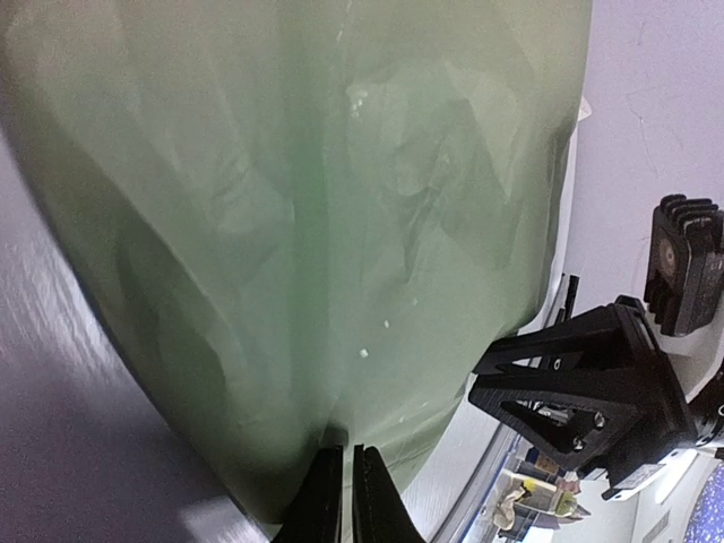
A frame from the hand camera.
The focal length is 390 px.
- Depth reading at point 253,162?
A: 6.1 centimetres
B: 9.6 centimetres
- A
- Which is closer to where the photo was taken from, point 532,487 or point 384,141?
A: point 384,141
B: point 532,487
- A
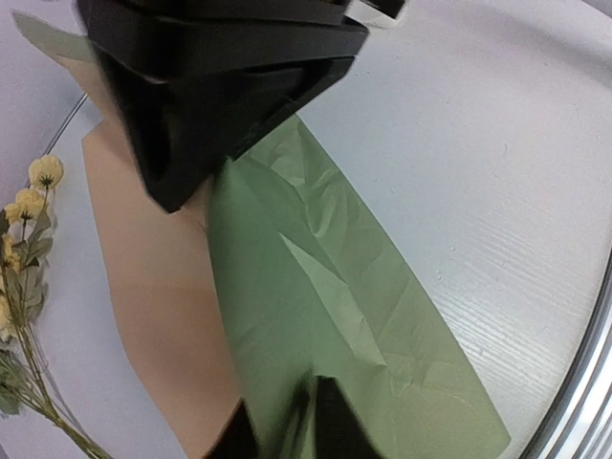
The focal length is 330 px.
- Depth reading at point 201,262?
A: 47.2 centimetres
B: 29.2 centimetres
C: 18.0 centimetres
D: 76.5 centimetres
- B
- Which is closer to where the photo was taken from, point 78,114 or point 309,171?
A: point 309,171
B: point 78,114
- A
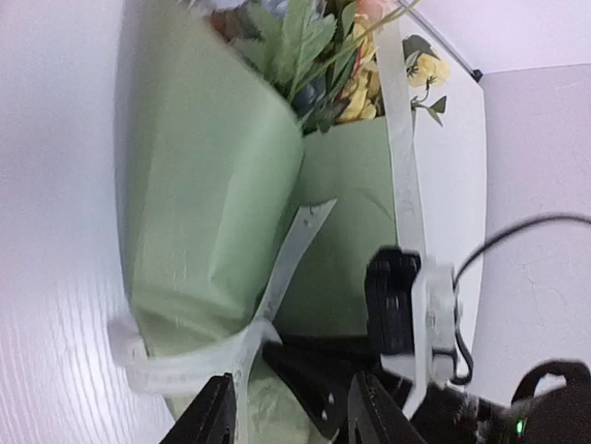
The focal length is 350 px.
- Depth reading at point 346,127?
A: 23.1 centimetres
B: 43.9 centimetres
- A
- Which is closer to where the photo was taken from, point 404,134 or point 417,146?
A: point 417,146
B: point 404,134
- B
